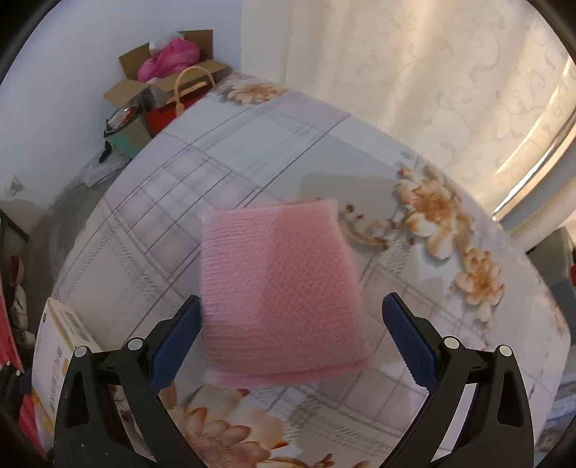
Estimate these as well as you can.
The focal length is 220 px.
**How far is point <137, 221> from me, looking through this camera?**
15 centimeters

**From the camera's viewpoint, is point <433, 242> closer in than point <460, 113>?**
yes

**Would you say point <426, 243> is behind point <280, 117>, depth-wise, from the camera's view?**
no

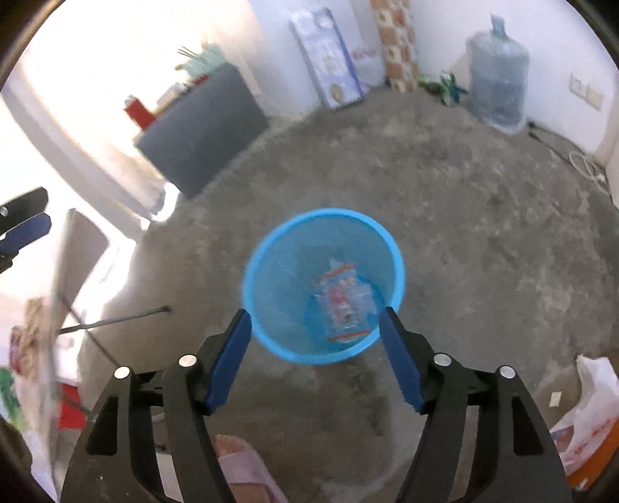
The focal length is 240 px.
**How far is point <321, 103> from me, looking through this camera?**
101 centimeters

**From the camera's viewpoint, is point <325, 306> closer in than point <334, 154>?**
yes

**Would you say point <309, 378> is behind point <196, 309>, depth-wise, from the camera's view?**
no

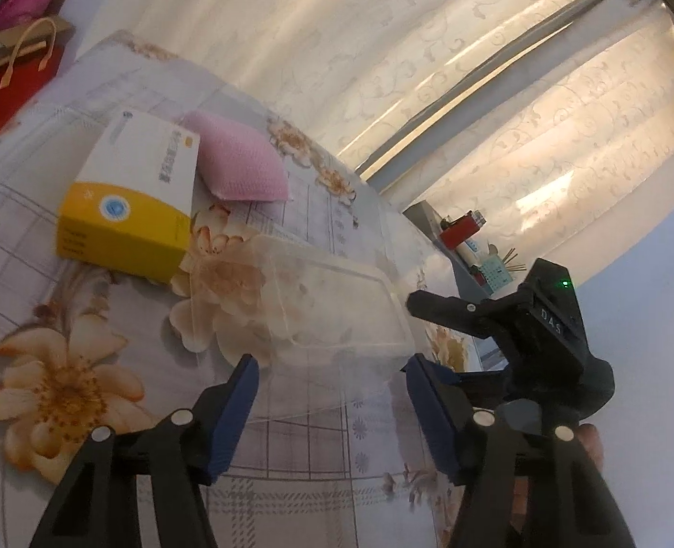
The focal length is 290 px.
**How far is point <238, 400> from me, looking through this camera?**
9 centimeters

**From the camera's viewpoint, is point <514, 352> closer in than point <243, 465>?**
no

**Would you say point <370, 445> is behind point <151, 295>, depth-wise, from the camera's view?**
yes

